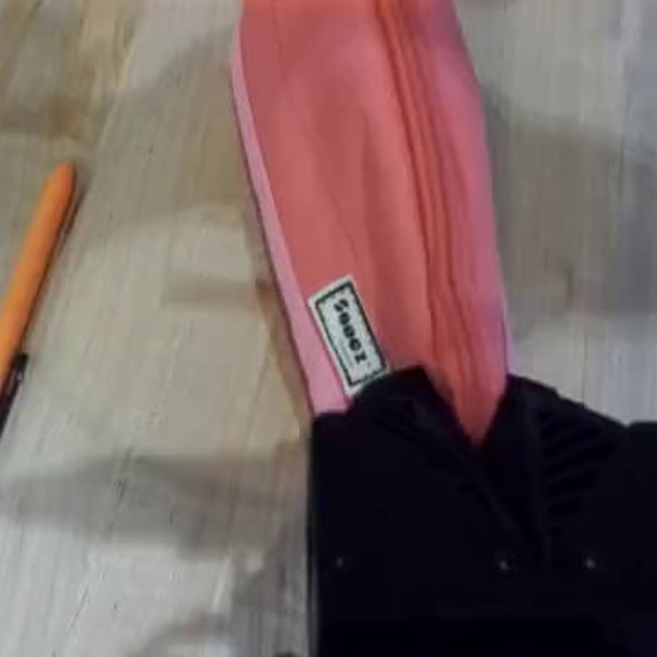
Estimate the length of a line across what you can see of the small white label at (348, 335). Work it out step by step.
Real span ≈ 1.5 cm
Edges: (327, 344), (370, 327)
Apparent span = √((370 - 327)² + (344 - 327)²) = 46 px
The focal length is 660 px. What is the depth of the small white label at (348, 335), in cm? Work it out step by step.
Distance = focal length × real span / apparent span = 660 × 1.5 / 46 = 21.5 cm
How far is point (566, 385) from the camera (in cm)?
27.0
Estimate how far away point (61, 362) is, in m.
0.257
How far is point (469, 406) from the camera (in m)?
0.175
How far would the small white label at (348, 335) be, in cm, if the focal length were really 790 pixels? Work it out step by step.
Distance = focal length × real span / apparent span = 790 × 1.5 / 46 = 25.8 cm
